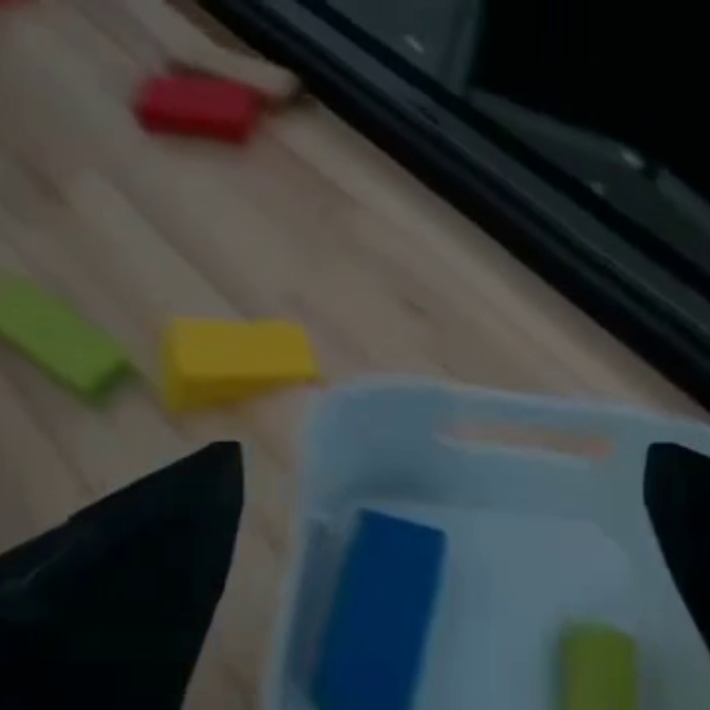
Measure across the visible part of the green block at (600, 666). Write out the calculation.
Physical size ~ 2.6 cm
Endpoints: (559, 666), (636, 666)
Size in the image = 636 - 559 = 77 px
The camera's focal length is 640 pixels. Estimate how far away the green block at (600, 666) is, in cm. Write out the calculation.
Distance from the camera = focal length * physical size / size in the image = 640 * 2.6 / 77 = 21.6 cm
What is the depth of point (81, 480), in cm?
24.8
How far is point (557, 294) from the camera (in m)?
0.33
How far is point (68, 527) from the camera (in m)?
0.07
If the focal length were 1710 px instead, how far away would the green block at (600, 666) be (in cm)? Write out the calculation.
Distance from the camera = focal length * physical size / size in the image = 1710 * 2.6 / 77 = 57.7 cm
